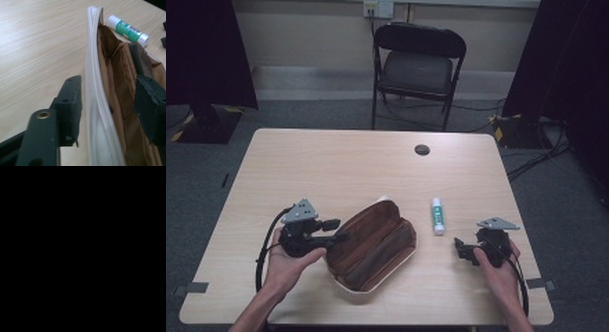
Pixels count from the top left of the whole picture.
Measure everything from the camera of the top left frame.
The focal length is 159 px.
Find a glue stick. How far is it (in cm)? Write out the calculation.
Position in the image: (128, 31)
Edges: (108, 19), (147, 42)
Apparent span = sqrt((147 - 108)^2 + (42 - 19)^2) = 45 px
Real span: about 9.8 cm
Depth = focal length * real span / apparent span = 159 * 9.8 / 45 = 34.6 cm
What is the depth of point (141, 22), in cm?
41.4
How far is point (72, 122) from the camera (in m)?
0.077
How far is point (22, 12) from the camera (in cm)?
34.1
